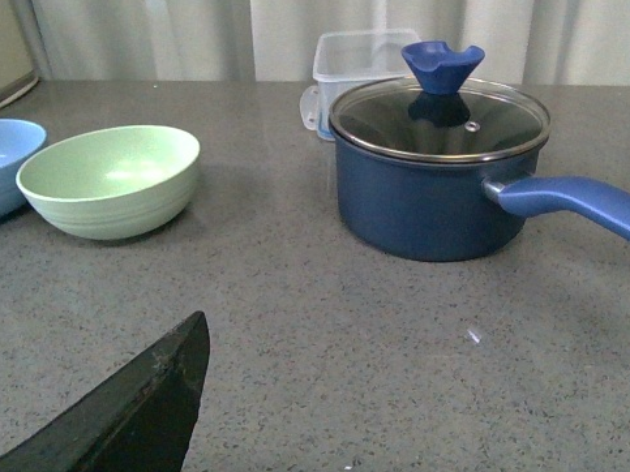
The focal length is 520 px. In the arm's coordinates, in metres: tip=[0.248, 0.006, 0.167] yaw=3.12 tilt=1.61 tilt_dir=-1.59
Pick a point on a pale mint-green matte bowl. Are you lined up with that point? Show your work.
Pale mint-green matte bowl: at (105, 184)
Where the gripper would land if lowered vertically: below the picture
Error right in the picture ≈ -0.253 m
Error up in the picture ≈ 0.344 m
Picture right, in the arm's axes = (cos(yaw), sin(yaw)) = (cos(3.12), sin(3.12)) = (-1.000, 0.022)
Picture up, in the arm's axes = (-sin(yaw), cos(yaw)) = (-0.022, -1.000)
Move = error right × picture right + error up × picture up = -0.253 × (-1.000, 0.022) + 0.344 × (-0.022, -1.000) = (0.245, -0.350) m
Goal = tip + move = (0.248, 0.006) + (0.245, -0.350) = (0.493, -0.344) m
Distance to move = √(0.245² + (-0.350)²) = 0.427 m
Lined up (within 0.02 m)? 0.427 ≥ 0.02, so no
